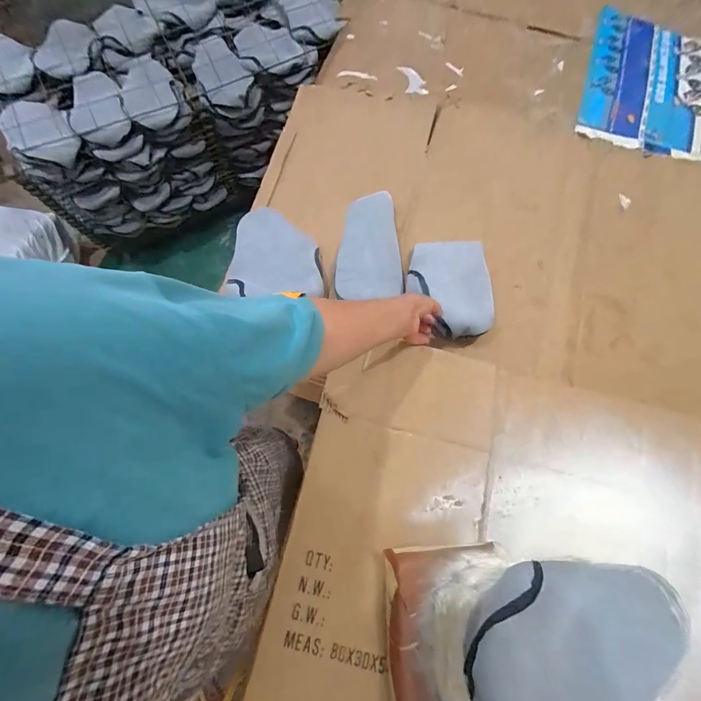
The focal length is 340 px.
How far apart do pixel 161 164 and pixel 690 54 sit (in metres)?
1.618

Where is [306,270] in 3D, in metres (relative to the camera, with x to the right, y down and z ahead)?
(-0.094, -0.169, 0.716)

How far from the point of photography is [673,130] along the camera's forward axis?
2.786ft

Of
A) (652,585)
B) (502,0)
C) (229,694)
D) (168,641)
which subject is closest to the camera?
(168,641)

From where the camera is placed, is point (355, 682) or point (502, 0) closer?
point (355, 682)

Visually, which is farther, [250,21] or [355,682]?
[250,21]

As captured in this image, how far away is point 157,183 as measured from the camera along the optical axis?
120.4cm

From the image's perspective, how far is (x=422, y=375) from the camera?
1.923ft

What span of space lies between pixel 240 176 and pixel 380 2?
0.712 meters

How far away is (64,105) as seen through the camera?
1031mm

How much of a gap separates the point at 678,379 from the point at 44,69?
1.838 meters

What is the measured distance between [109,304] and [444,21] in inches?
50.10

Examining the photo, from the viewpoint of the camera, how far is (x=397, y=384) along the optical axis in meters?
0.586

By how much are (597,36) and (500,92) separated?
0.353m

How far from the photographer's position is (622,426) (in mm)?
551

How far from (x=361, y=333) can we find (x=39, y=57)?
1.402 m

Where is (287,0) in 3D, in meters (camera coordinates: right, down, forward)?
(-0.227, -1.258, 1.213)

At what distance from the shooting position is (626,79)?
888 mm

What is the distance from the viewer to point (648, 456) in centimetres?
53.9

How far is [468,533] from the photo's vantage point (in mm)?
512

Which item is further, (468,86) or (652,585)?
(468,86)

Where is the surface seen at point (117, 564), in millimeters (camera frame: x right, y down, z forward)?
(-122, 112, 177)

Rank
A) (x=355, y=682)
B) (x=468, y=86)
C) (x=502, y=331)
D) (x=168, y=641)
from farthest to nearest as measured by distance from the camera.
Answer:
(x=468, y=86) → (x=502, y=331) → (x=355, y=682) → (x=168, y=641)
